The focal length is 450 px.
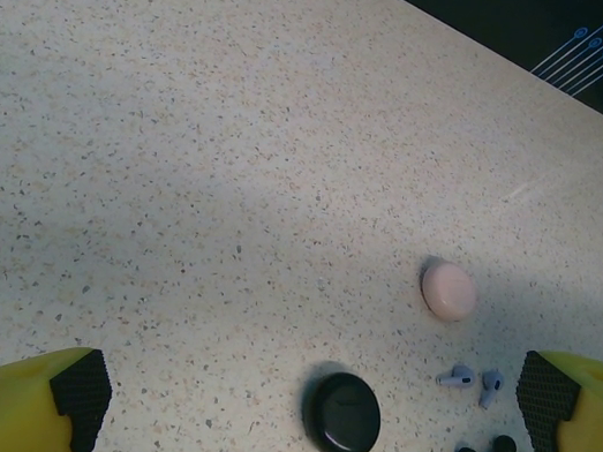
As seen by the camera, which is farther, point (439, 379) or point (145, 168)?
point (439, 379)

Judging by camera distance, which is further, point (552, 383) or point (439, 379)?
point (439, 379)

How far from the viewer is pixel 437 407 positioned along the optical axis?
1.067ft

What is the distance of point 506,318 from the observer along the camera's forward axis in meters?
0.408

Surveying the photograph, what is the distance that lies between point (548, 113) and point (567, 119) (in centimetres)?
5.8

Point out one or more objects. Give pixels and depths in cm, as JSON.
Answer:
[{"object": "pink case", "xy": [447, 289], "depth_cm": 35.5}, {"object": "black case", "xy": [341, 416], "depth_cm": 26.3}]

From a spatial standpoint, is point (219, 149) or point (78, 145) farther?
point (219, 149)

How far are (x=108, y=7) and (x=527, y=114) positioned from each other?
54.9 cm

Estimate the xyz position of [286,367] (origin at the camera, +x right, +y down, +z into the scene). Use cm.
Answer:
(-0.9, 8.7, 28.0)

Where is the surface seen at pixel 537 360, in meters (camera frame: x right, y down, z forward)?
(0.044, 0.025, 0.083)

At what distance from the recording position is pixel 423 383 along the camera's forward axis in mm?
328

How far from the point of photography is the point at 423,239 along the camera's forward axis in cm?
39.5

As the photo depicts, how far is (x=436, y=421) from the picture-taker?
32.0 cm

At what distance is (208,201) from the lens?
0.990 ft

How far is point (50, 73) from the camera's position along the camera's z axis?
0.282 metres

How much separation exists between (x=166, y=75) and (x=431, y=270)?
0.255 m

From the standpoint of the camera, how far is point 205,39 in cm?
36.4

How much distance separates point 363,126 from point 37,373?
378 millimetres
